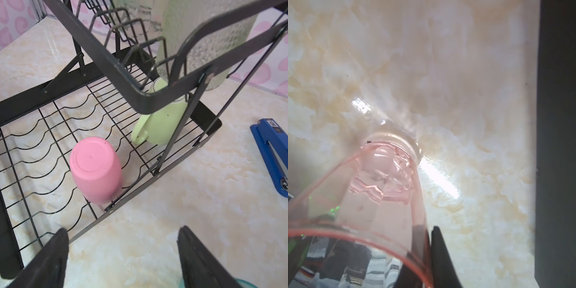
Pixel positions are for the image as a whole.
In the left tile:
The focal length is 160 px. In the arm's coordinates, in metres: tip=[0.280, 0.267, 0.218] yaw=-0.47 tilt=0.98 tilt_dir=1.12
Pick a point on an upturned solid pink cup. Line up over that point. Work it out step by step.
Upturned solid pink cup: at (94, 169)
Where the gripper would land: (123, 240)
Error right in the picture ≈ -0.034 m
Error up in the picture ≈ 0.071 m
Picture right, in the arm's axes = (cos(yaw), sin(yaw)) = (cos(-0.47), sin(-0.47)) = (0.892, -0.453)
Picture up, in the arm's axes = (-sin(yaw), cos(yaw)) = (0.453, 0.892)
Move = error right · picture right + error up · picture up = -0.034 · (0.892, -0.453) + 0.071 · (0.453, 0.892) = (0.002, 0.079) m
Goal = tip + move = (0.280, 0.267) + (0.002, 0.079) = (0.282, 0.346) m
Length of the move = √(0.002² + 0.079²) = 0.079 m
Lined up already (within 0.02 m)? 0.079 ≥ 0.02, so no
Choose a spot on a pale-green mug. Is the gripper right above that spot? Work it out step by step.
Pale-green mug: at (159, 127)
Where the gripper would land: (123, 240)
Error right in the picture ≈ 0.066 m
Error up in the picture ≈ 0.163 m
Picture right, in the arm's axes = (cos(yaw), sin(yaw)) = (cos(-0.47), sin(-0.47)) = (0.892, -0.453)
Picture up, in the arm's axes = (-sin(yaw), cos(yaw)) = (0.453, 0.892)
Move = error right · picture right + error up · picture up = 0.066 · (0.892, -0.453) + 0.163 · (0.453, 0.892) = (0.133, 0.115) m
Goal = tip + move = (0.280, 0.267) + (0.133, 0.115) = (0.413, 0.382) m
Length of the move = √(0.133² + 0.115²) = 0.176 m
Lined up (within 0.02 m)? 0.176 ≥ 0.02, so no
